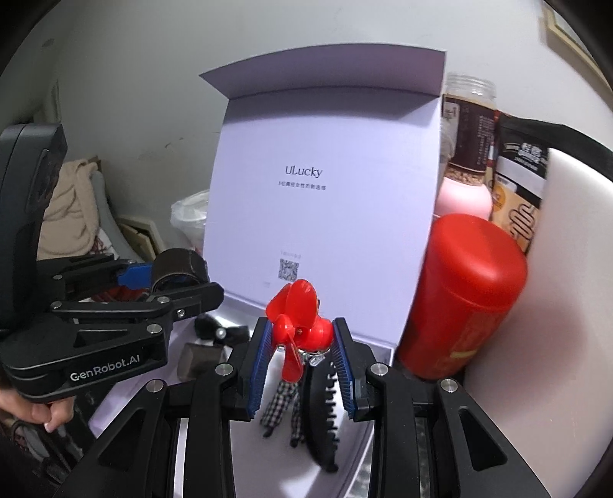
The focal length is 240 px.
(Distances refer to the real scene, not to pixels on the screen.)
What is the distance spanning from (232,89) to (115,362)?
26.0cm

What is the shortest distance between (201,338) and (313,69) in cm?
28.7

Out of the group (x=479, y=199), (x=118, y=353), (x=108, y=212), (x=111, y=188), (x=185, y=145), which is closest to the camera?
(x=118, y=353)

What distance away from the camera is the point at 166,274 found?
13.0 centimetres

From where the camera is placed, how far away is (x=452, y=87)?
14.9cm

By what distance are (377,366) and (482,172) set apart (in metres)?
0.23

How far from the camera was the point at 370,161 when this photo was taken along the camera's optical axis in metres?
0.17

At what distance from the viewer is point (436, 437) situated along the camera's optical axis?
0.05 m

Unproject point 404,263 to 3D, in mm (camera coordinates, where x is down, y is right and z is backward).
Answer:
(2, 80, -174)

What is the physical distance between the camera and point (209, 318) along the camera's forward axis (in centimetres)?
24.5

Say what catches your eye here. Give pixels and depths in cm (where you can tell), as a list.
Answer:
- black toothed hair clip (322, 406): 17.0 cm
- white board (567, 307)
- red canister (464, 295): 13.5 cm
- red propeller (297, 326): 10.8 cm

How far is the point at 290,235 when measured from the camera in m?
0.21

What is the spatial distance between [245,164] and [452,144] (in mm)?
207

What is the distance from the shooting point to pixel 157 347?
8.0 cm

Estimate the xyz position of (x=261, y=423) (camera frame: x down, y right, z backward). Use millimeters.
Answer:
(149, -38, -178)

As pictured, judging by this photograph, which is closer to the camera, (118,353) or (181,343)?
(118,353)

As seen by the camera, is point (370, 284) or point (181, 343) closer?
point (370, 284)

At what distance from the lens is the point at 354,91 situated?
0.17m
